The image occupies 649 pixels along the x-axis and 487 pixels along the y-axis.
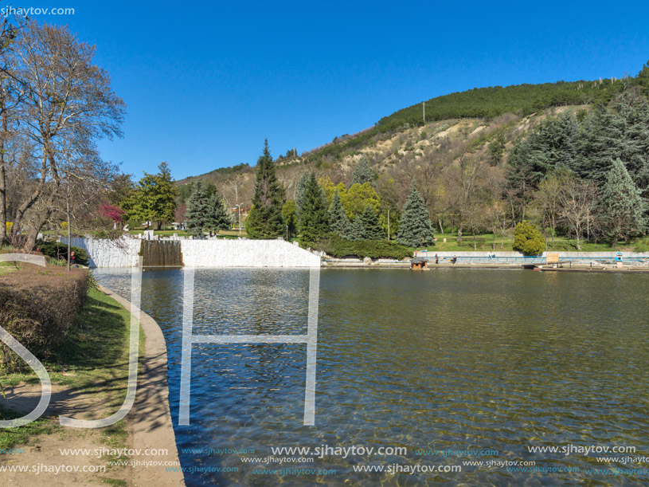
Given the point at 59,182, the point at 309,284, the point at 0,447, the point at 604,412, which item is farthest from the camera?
the point at 309,284

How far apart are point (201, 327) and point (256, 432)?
8.73 m

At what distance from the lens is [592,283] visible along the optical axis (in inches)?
1184

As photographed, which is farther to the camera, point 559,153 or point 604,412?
point 559,153

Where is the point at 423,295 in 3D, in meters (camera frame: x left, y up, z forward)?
(-5.56, -2.91, 24.02)

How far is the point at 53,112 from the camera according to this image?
18767mm

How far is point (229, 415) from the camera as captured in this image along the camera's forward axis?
799 centimetres

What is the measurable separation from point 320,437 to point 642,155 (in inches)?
2394

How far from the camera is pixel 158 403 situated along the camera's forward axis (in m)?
7.56

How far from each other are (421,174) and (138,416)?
205 feet

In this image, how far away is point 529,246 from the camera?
1812 inches

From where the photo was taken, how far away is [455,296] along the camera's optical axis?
2348cm

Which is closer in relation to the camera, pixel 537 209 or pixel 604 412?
pixel 604 412

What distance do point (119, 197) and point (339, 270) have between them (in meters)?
22.1

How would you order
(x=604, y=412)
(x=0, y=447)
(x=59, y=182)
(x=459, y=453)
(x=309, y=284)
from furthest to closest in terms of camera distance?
(x=309, y=284)
(x=59, y=182)
(x=604, y=412)
(x=459, y=453)
(x=0, y=447)

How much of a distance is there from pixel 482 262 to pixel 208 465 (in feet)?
142

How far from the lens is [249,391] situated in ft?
30.2

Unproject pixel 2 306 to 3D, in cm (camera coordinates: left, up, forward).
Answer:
(537, -105, 709)

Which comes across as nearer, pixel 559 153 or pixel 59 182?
pixel 59 182

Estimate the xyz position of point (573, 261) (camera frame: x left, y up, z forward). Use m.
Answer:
(-25.58, -1.80, 43.82)

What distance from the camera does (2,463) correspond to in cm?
458

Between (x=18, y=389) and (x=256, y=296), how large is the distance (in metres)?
17.1

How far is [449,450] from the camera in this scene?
687cm
